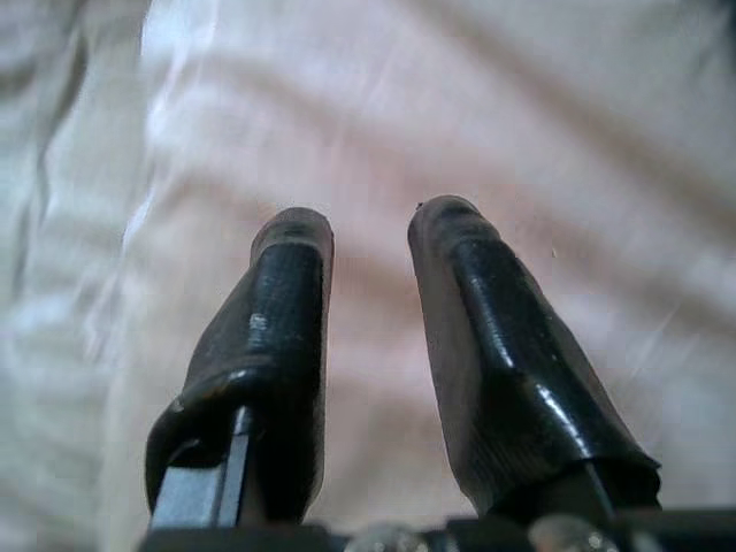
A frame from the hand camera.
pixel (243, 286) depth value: 6.7 cm
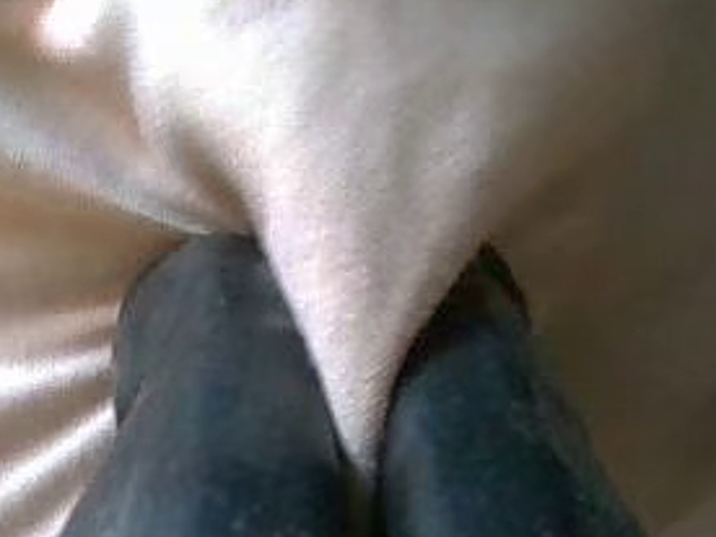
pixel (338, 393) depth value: 6.2 cm
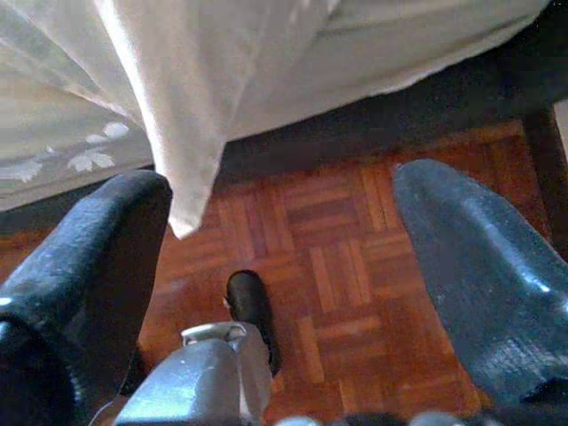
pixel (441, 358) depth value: 70.3 cm
